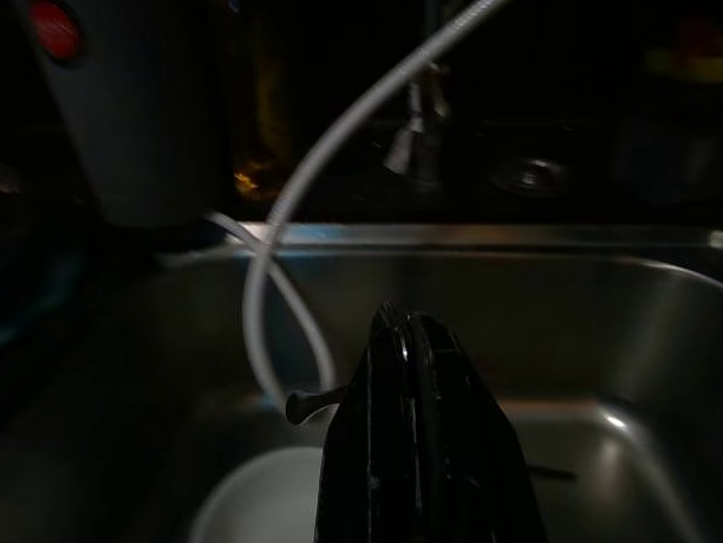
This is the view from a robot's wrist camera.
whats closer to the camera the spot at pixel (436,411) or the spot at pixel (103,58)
spot at pixel (436,411)
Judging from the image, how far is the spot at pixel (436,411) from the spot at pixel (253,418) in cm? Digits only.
41.8
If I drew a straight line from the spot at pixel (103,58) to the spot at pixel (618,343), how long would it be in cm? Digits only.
44.7
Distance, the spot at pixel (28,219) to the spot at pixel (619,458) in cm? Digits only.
51.2
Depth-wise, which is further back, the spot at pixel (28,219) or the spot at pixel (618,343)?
spot at pixel (618,343)
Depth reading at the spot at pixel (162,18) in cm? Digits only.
31.1
